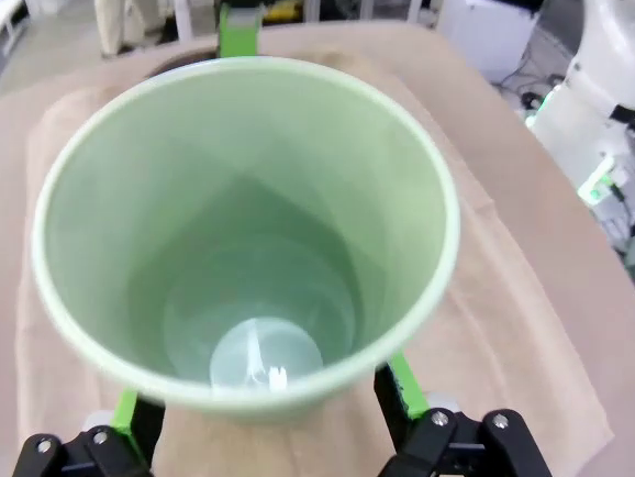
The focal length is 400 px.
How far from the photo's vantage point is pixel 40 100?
34.2 centimetres

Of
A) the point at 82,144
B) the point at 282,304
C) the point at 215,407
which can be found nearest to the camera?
the point at 215,407

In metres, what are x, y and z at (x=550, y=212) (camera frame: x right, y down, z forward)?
(0.201, -0.022, 0.303)

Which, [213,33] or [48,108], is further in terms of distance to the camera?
[213,33]

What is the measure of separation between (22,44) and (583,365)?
3.36 metres

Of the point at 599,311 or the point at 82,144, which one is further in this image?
the point at 599,311

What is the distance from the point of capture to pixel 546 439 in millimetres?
194

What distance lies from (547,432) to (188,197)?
23.7 centimetres

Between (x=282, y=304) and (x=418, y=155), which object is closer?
(x=418, y=155)

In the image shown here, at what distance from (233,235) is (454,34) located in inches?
78.35

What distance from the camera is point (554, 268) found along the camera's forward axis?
0.27m

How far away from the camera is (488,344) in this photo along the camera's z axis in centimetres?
21.7

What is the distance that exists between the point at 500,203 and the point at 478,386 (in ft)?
0.52

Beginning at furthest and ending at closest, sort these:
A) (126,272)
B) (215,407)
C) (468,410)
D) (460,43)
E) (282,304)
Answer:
(460,43) → (468,410) → (282,304) → (126,272) → (215,407)

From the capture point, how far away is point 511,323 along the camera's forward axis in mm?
221

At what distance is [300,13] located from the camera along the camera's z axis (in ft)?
5.93

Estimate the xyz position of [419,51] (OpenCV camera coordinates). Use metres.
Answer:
(0.123, -0.222, 0.429)

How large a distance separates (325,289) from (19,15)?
145.50 inches

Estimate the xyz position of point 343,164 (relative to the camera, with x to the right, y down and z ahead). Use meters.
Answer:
(0.007, -0.021, 0.109)

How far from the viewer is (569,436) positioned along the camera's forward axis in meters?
0.20

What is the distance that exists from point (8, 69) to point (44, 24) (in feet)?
2.11

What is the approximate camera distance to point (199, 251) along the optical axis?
0.446 ft

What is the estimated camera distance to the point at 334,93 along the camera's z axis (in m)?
0.09
